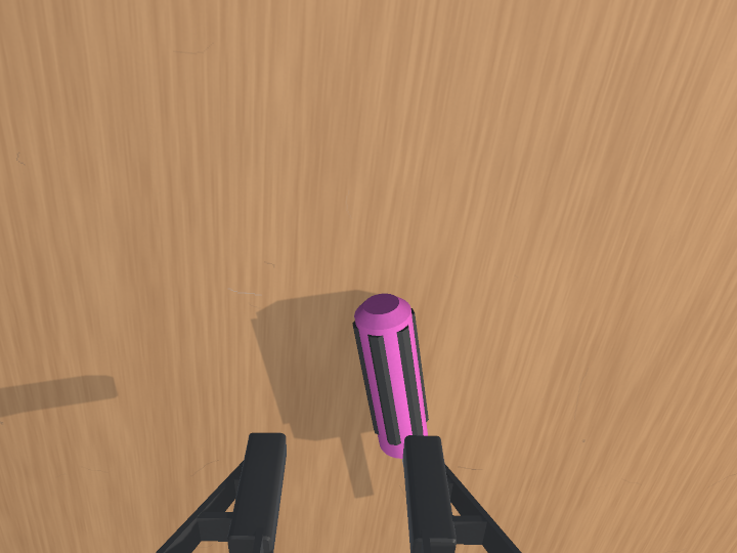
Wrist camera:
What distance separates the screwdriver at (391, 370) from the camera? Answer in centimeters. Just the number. 17.0
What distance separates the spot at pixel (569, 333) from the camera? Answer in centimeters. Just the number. 18.9
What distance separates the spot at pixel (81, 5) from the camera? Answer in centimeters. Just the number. 13.2
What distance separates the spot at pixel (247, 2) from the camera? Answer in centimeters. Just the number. 13.4
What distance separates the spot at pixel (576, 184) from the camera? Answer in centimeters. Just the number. 16.2
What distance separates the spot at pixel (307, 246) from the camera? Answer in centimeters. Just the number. 16.7
